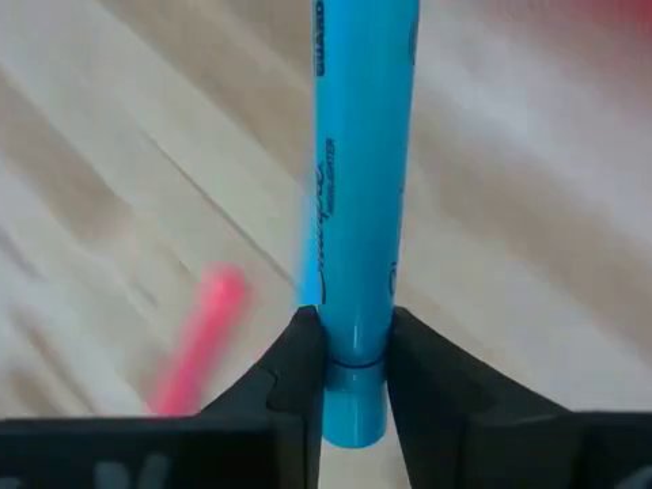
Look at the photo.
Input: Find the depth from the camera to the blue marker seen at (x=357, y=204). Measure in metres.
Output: 0.078 m
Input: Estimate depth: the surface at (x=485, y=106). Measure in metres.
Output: 0.212 m
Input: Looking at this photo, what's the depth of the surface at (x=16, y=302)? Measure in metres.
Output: 0.310 m
